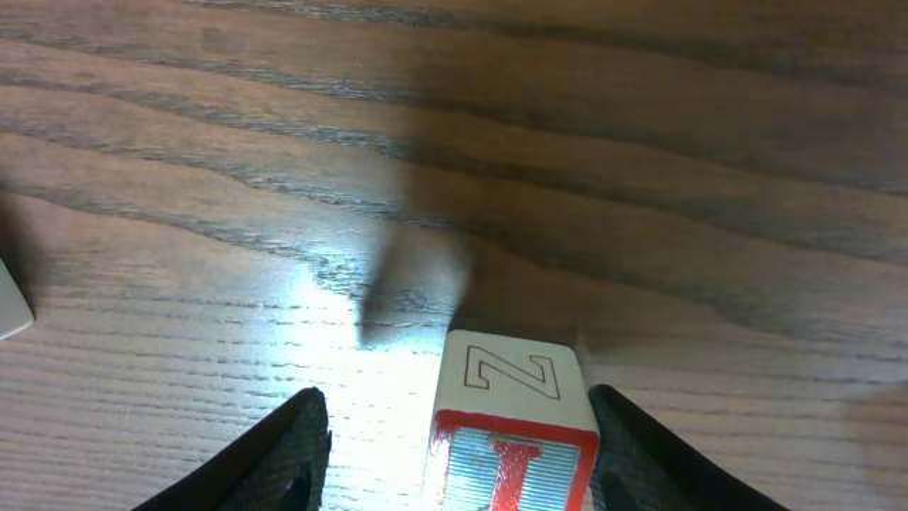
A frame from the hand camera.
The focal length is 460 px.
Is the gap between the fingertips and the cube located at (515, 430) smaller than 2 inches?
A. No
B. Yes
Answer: B.
